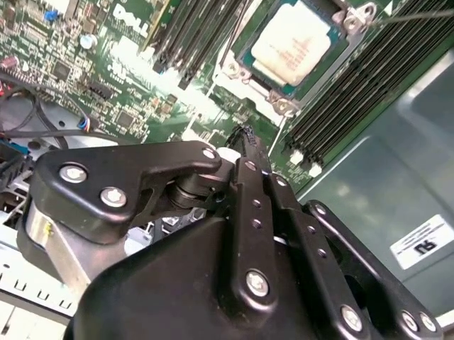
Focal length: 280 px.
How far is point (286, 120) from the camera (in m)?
0.226
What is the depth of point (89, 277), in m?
0.065
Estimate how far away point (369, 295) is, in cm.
9.8
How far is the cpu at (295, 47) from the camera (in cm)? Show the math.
Real span: about 4.4 cm
Endpoints: (266, 25), (317, 63)
Span in pixels = sqrt((317 - 266)^2 + (63 - 25)^2) = 64 px
Distance = focal length * real span / span in pixels = 280 * 4.4 / 64 = 19.2 cm
